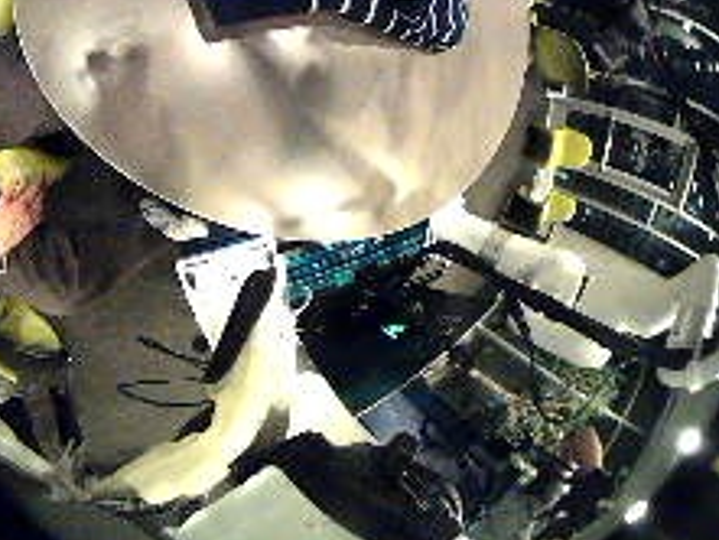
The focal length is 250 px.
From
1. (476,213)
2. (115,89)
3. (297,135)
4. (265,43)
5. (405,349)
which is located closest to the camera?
(115,89)

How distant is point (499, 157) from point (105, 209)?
2.887 metres

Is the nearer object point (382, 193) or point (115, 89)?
point (115, 89)

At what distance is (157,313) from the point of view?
37.74 inches

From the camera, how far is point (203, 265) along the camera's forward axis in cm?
26.4

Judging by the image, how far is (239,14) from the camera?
0.092 meters

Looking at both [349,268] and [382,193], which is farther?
[349,268]

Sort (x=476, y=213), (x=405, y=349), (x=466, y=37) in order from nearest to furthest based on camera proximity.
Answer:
(x=466, y=37)
(x=405, y=349)
(x=476, y=213)

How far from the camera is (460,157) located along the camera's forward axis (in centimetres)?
38.3

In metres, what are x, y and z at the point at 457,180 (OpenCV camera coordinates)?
(0.178, -0.149, 0.408)

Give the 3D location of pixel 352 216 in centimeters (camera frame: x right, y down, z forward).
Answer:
(-0.7, -6.5, 30.0)

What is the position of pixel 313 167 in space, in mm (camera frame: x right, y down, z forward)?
(-45, -101, 230)

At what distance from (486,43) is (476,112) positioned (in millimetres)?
129

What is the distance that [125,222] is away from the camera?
26.22 inches

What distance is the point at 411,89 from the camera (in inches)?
9.75

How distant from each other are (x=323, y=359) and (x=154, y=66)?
459 millimetres

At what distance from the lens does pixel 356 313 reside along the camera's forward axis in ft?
1.724

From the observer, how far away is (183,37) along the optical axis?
0.309 ft

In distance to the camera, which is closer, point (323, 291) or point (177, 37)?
point (177, 37)

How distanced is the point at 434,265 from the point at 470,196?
5.684 feet

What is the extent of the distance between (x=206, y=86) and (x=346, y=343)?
1.462ft

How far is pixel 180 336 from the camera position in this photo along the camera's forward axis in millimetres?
1099

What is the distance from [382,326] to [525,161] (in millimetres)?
3232
